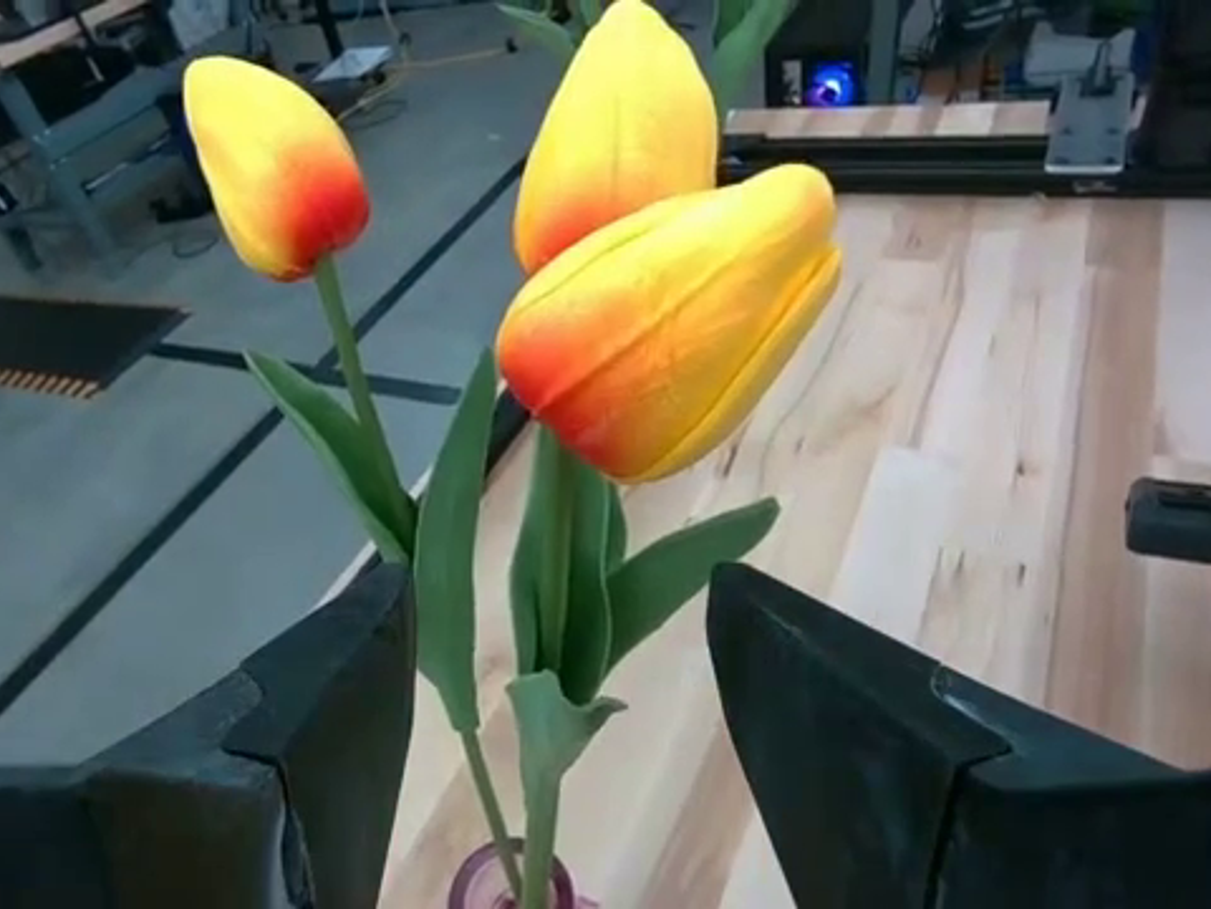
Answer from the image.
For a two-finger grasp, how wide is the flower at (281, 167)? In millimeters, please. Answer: 28 mm
